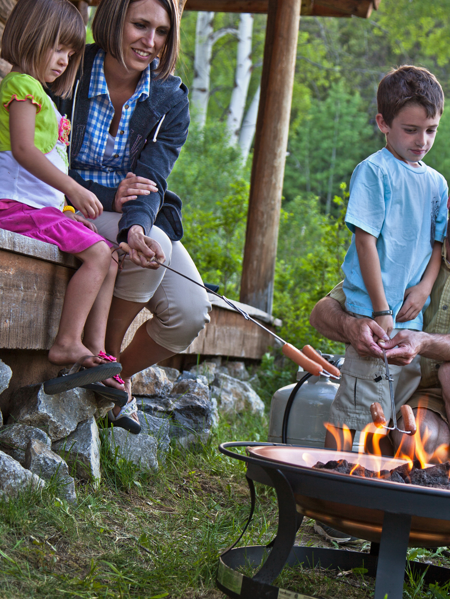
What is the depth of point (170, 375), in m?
3.963
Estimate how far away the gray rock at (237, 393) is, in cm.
425.8
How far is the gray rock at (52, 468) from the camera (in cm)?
226.2
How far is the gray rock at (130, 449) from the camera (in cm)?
268.4
